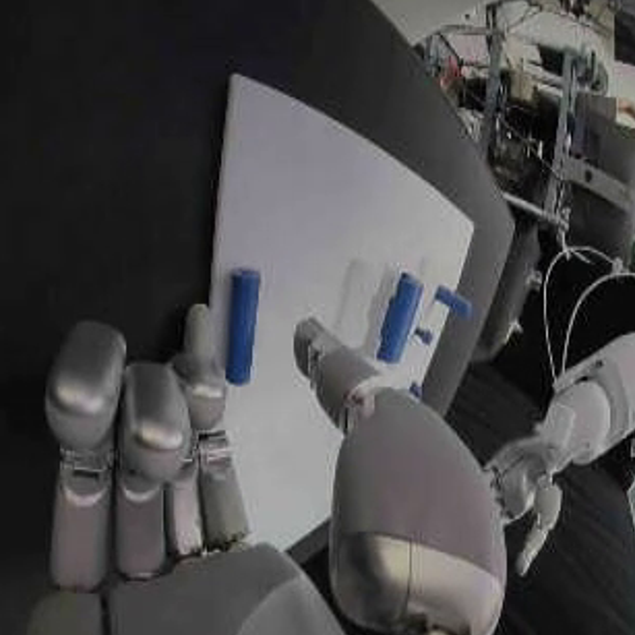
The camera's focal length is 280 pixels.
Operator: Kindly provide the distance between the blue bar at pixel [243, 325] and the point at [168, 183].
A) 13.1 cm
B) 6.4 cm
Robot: B)
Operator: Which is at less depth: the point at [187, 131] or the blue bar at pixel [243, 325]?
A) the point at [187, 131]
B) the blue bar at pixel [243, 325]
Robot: A)
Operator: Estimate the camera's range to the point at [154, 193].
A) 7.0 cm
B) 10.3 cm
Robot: B)
